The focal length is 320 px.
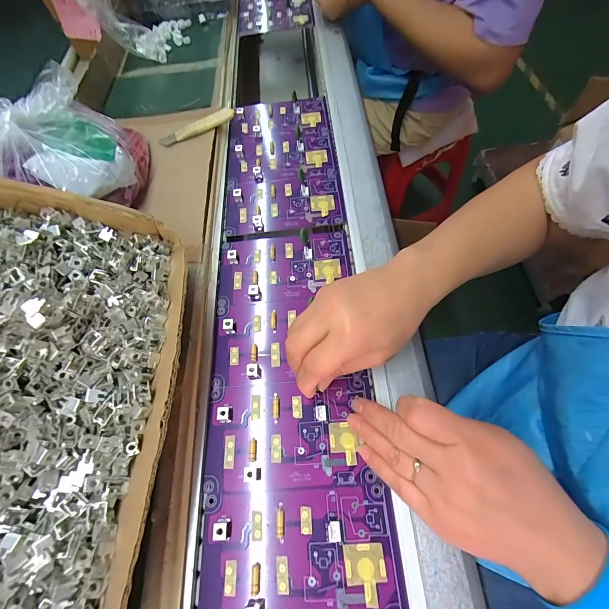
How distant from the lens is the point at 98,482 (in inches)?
8.65

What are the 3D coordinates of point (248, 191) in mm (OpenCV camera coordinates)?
(-71, -144, 400)

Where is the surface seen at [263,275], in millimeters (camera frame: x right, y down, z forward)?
(-45, -31, 339)

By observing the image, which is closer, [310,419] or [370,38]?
[310,419]

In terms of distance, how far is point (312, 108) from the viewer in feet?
1.542

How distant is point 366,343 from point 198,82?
53.4 cm

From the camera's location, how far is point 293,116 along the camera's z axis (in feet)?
1.531

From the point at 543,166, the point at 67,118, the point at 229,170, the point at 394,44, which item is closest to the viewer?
the point at 543,166

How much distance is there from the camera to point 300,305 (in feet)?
1.049

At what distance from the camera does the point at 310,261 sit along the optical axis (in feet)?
1.126

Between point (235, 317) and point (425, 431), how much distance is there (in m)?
0.201

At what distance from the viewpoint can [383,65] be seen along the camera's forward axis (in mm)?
648

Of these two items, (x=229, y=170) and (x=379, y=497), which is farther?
(x=229, y=170)

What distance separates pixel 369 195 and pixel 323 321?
0.646 ft

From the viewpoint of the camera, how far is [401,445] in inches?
8.70

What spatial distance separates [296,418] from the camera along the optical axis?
10.64 inches

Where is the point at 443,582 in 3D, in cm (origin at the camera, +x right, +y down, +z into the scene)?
(9.1, 18.2, 20.7)

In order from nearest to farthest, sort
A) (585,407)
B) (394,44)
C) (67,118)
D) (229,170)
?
(585,407)
(67,118)
(229,170)
(394,44)

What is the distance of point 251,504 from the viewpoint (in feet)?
0.803

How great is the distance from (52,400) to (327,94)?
0.514 metres

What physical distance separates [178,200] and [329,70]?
328 millimetres

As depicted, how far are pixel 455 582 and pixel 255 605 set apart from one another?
0.134m

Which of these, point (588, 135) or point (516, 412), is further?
point (516, 412)
